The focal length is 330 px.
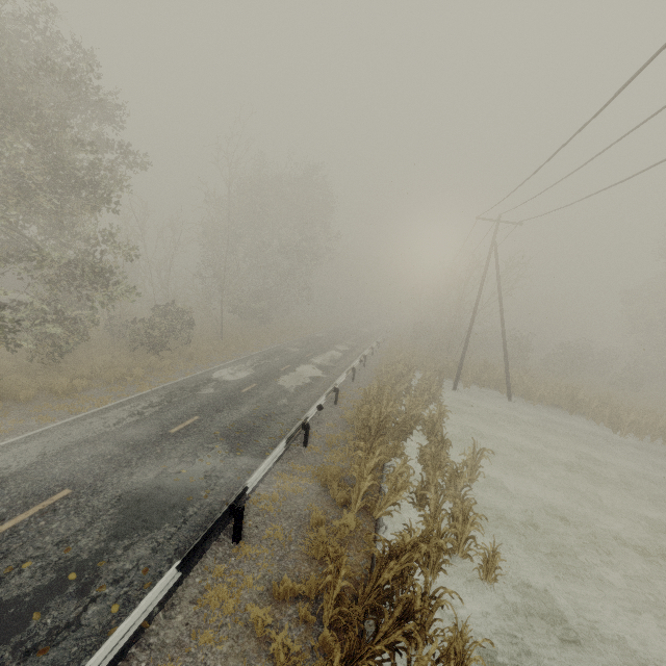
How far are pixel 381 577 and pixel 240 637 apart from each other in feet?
8.50

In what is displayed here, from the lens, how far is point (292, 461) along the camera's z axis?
37.0 feet

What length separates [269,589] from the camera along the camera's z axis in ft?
21.5

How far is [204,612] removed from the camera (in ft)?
19.5

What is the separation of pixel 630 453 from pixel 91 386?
26.8 m

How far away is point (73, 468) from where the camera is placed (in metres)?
8.90

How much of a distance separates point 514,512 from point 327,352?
19.6 m

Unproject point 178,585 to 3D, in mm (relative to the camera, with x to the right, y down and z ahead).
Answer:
(-2924, 4775, 6301)

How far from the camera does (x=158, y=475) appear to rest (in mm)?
9148

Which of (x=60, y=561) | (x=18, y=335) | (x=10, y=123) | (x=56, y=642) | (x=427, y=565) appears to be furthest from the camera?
(x=18, y=335)

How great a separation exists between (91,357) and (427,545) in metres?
20.1

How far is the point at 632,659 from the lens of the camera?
679cm

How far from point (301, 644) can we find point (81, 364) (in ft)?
57.2

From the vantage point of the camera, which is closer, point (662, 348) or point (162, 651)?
point (162, 651)

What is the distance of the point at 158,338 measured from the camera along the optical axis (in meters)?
20.8

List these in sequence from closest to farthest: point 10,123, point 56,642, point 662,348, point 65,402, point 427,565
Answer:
point 56,642
point 427,565
point 10,123
point 65,402
point 662,348

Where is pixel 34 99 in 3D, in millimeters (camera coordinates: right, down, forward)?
(-9785, -7668, 10930)

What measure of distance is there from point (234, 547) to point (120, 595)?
2.21 metres

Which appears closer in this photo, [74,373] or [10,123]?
[10,123]

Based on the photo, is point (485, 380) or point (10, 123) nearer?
point (10, 123)

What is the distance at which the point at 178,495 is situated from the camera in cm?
849

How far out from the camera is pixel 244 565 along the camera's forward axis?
7.00 meters
